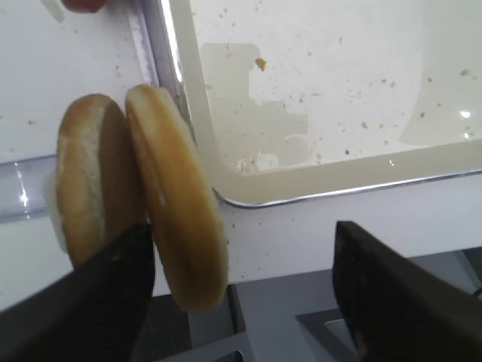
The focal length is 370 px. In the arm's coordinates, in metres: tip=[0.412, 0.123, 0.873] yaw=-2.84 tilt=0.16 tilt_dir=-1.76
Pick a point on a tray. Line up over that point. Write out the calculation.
Tray: pixel (316, 193)
Going straight down, the gripper lands at: (230, 180)
Gap right in the image ≈ 0.045 m
Gap up in the image ≈ -0.004 m
Image right, in the arm's axes = (cos(yaw), sin(yaw)) = (cos(-2.84), sin(-2.84)) = (-0.955, -0.297)
Image up, in the arm's axes = (-sin(yaw), cos(yaw)) = (0.297, -0.955)
Move = gap right × image right + gap up × image up = 0.045 × (-0.955, -0.297) + (-0.004) × (0.297, -0.955) = (-0.044, -0.010) m
Goal = tip + move = (0.412, 0.123) + (-0.044, -0.010) = (0.368, 0.113) m
Distance to move = √((-0.044)² + (-0.010)²) = 0.045 m
Lined up before moving (within 0.02 m)? 0.045 ≥ 0.02, so no
